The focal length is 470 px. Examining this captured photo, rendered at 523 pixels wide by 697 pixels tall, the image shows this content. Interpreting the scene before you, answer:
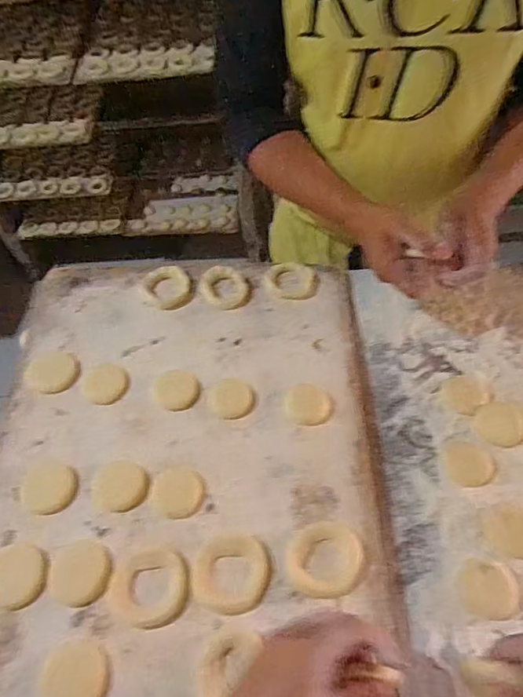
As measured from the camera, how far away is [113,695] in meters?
0.41

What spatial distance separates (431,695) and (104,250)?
1.90 meters

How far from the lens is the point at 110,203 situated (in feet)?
5.82

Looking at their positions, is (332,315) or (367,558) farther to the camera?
(332,315)

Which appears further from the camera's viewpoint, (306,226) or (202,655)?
(306,226)

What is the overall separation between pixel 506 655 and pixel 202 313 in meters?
0.47

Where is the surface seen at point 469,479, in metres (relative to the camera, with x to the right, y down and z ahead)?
(0.227, 0.142, 0.514)

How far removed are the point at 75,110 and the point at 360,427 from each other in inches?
57.52

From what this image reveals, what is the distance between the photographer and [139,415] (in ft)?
1.81

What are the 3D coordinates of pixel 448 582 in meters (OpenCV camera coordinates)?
(0.184, 0.230, 0.465)

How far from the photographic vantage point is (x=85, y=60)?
134.5cm

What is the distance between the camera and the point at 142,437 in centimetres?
53.8

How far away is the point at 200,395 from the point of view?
0.56 m

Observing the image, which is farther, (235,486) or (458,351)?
(458,351)

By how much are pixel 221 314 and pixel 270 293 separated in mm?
74

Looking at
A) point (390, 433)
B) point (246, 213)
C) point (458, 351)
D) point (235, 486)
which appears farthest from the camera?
point (246, 213)

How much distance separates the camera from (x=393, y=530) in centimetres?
49.4

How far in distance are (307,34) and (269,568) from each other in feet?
1.93

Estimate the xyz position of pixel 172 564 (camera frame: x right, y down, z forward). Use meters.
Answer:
(-0.086, 0.209, 0.457)

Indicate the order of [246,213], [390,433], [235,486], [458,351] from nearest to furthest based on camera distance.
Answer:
[235,486] → [390,433] → [458,351] → [246,213]

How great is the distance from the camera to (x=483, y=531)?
48.4 cm

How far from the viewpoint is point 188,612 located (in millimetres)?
433

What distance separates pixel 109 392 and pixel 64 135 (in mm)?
1266
